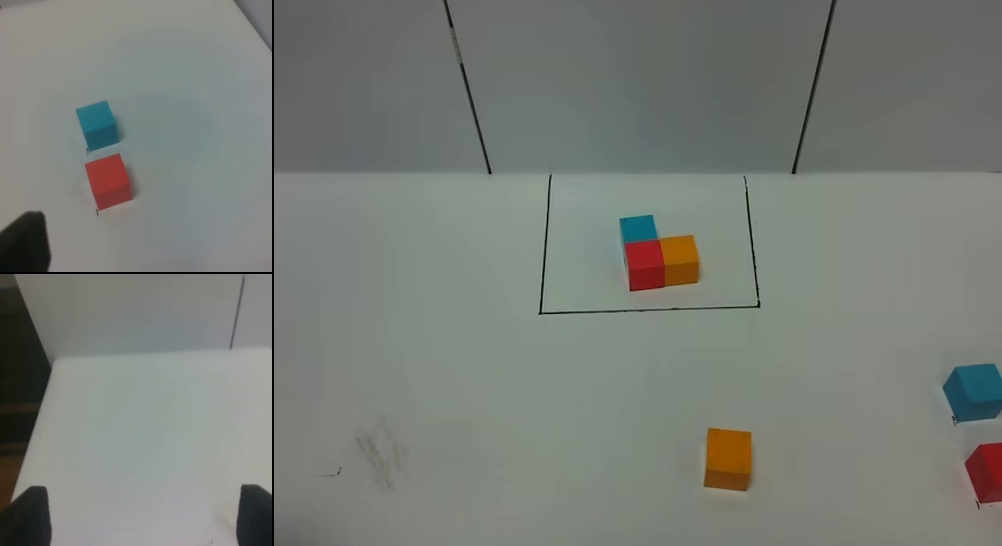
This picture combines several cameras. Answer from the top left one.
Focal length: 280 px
From the viewpoint of this photo, the light blue cube at x=97, y=125 is 0.350 meters away.
Compared with the red cube at x=109, y=181, pixel x=124, y=96 is farther from the lens by 0.113 meters.
distance from the light blue cube at x=97, y=125 to the red cube at x=109, y=181 is roughly 0.075 meters
Between pixel x=202, y=30 and pixel x=185, y=84, the object deeper in the scene is pixel x=202, y=30.
Relative to the camera, pixel x=2, y=111 sits at a depth of 0.420 meters.
The real-world distance between pixel x=2, y=111 and pixel x=202, y=30 is approximately 0.354 meters.
